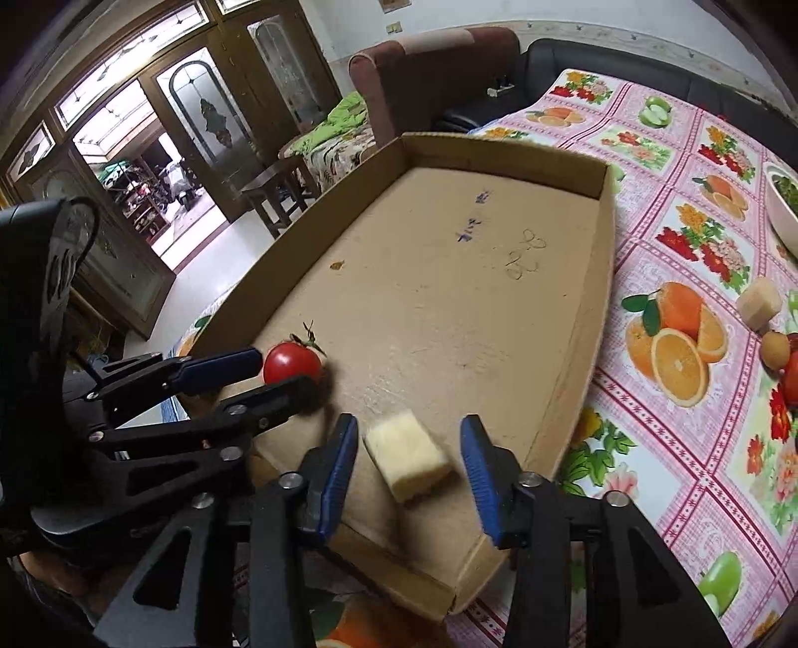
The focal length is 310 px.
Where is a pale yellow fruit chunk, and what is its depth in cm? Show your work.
Position in the image: (407, 456)
Edges: (379, 471), (434, 439)
Size in pixels = sqrt((434 - 379)^2 + (471 - 439)^2) = 64 px
Actual size: about 2.5 cm
Depth = focal length * actual size / size in pixels = 310 * 2.5 / 64 = 12.1 cm
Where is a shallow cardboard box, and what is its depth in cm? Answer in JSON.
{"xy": [599, 279], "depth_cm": 13.6}
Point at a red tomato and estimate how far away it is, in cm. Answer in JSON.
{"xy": [292, 363], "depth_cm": 14.8}
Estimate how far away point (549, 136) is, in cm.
27.0
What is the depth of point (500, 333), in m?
0.158
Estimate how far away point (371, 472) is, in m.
0.136
